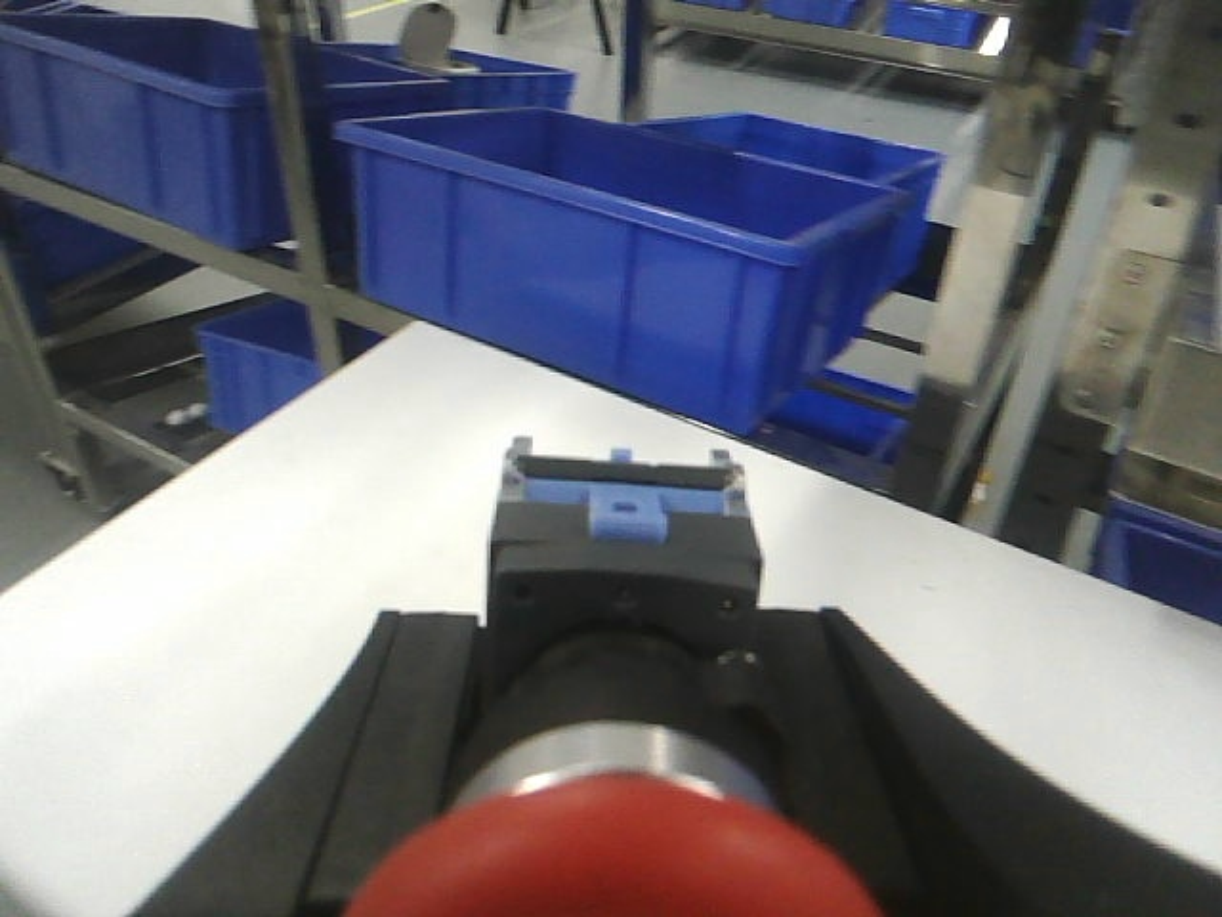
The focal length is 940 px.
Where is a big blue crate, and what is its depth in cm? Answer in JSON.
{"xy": [673, 272], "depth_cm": 77.4}
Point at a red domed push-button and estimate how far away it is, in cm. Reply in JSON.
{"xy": [596, 845], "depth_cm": 6.4}
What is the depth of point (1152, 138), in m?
0.578
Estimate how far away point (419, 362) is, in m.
0.787
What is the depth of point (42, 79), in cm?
111.6
